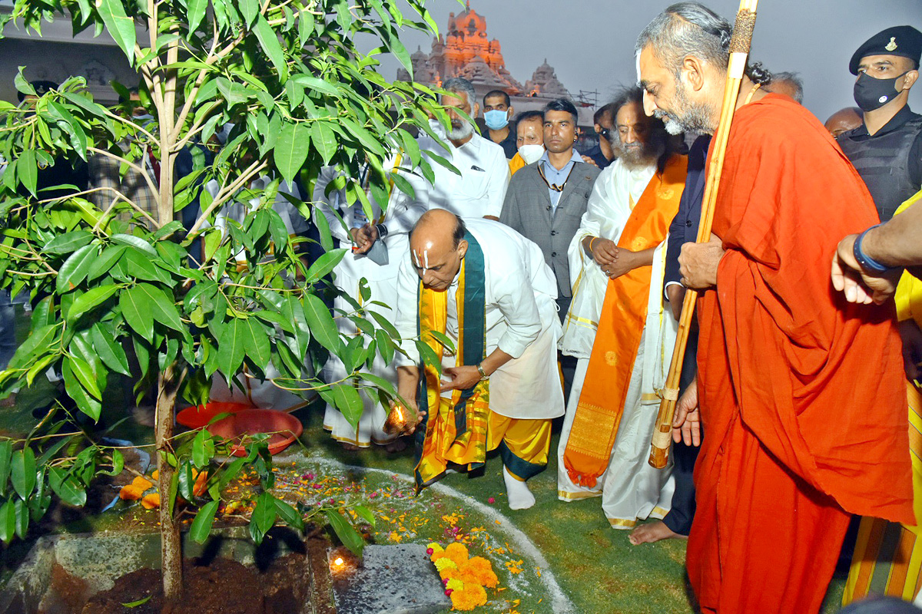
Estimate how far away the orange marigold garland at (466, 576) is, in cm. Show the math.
Edge pixels: (435, 542), (465, 610)
Actual size ≈ 30.0 cm
Size in the image = √((465 − 435)² + (610 − 542)²) = 74 px
Focal length ≈ 680 px
Depth = focal length × actual size ÷ size in the image = 680 × 30.0 ÷ 74 = 275.7 cm
